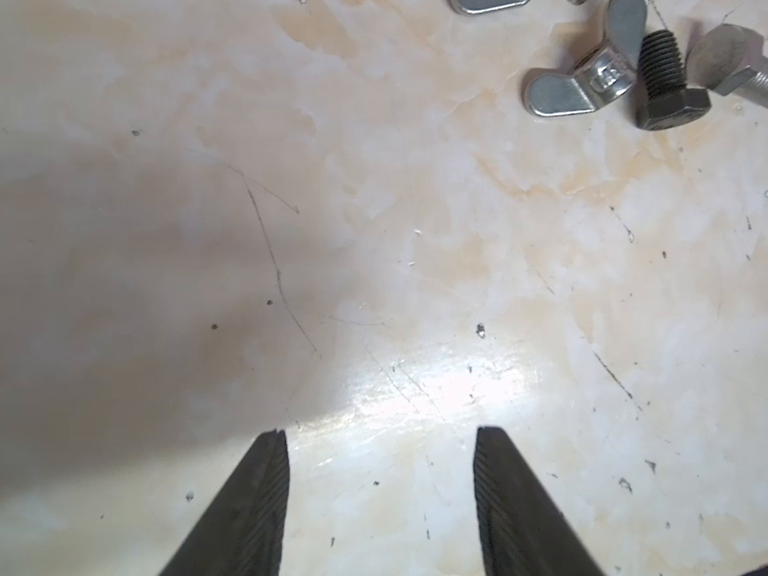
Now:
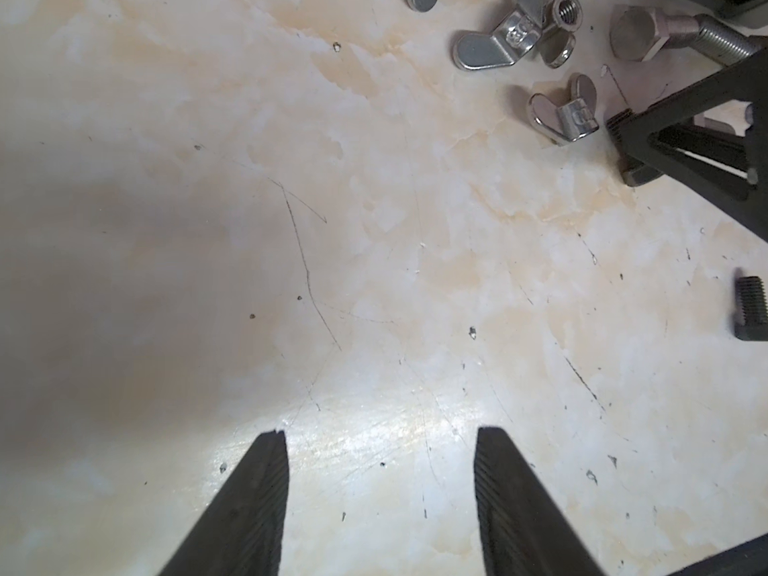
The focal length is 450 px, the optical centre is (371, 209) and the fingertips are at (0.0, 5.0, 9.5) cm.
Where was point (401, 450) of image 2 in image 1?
[398, 467]
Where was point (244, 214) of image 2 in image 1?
[198, 209]
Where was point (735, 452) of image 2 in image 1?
out of view
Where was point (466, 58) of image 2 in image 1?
out of view
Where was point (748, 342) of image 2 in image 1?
out of view
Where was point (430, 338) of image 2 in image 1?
[429, 340]
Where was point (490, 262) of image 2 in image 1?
[501, 247]
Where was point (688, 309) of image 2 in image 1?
[746, 287]
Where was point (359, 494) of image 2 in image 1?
[350, 517]
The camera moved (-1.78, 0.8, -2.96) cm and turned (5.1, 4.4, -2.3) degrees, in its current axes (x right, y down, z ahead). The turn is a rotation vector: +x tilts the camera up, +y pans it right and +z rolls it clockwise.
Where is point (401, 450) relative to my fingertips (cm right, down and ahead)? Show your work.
Same point in image 1: (398, 467)
Lens distortion: small
Without the rotation = (398, 467) rotated by (-5.1, -4.4, 2.3) degrees = (352, 523)
Parallax in y = 523 - 450 = 73 px
Pixels from centre = 523 - 209 = 314 px
Depth = (focal length × move down - pixels from centre × move ahead) / parallax = (450 × 0.8 - 314 × (-2.96)) / 73 = (360 - (-929.44)) / 73 = 1289.44 / 73 = 17.7 cm
Right of the camera ≈ 1.2 cm
Down from the camera ≈ 8.9 cm
Offset = (right, down, depth) - fingertips = (1.2, 8.9, 17.7) - (0.0, 5.0, 9.5) = (1.2, 3.9, 8.2) cm
Is that point where the fingertips would close? no
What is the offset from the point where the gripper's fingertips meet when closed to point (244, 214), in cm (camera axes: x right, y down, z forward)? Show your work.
Same point in image 1: (198, 209)
Lens distortion: small
Without the rotation = (198, 209) rotated by (-5.1, -4.4, 2.3) degrees = (156, 242)
Parallax in x = 156 - 244 = -88 px
Pixels from centre = 156 - 371 = -215 px
Depth = (focal length × move right - pixels from centre × move ahead) / parallax = (450 × (-1.78) - (-215) × (-2.96)) / (-88) = (-801 - 636.4) / (-88) = -1437.4 / (-88) = 16.3 cm
Right of the camera = (x - centre x) × depth / focal length = (244 - 371) × 16.3 / 450 = -4.6 cm
Down from the camera = (y - centre y) × depth / focal length = (214 - 209) × 16.3 / 450 = 0.2 cm
Offset = (right, down, depth) - fingertips = (-4.6, 0.2, 16.3) - (0.0, 5.0, 9.5) = (-4.6, -4.8, 6.8) cm
Is that point where the fingertips would close? no
